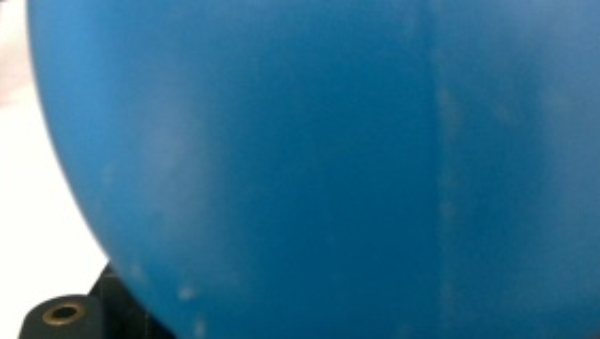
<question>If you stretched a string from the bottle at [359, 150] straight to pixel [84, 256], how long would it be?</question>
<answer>0.260 m</answer>
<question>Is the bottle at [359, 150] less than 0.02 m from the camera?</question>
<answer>No</answer>
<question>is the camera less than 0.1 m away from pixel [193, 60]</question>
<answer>Yes</answer>
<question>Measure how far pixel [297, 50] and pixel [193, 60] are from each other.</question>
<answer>0.010 m</answer>
